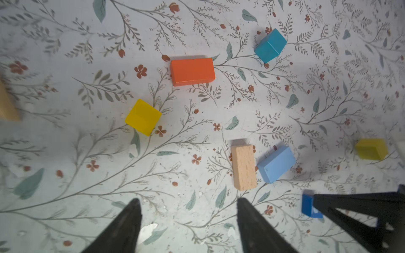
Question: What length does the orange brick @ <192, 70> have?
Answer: 2.4 inches

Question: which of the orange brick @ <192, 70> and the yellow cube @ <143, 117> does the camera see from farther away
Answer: the orange brick

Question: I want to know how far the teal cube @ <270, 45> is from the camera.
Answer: 8.6 inches

